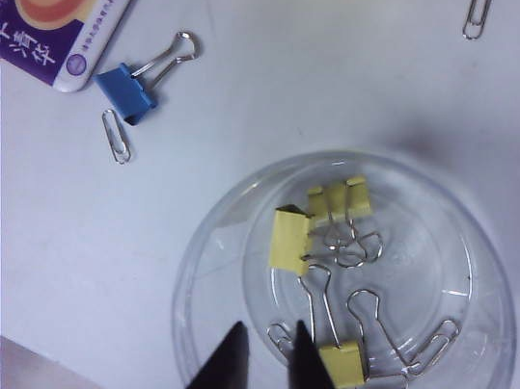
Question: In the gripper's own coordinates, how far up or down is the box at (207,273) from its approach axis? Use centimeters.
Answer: Go 6.7 centimeters down.

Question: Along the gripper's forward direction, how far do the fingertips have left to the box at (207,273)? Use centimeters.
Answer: 7.8 centimeters ahead.

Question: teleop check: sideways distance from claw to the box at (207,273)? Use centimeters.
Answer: 4.1 centimeters left, approximately.

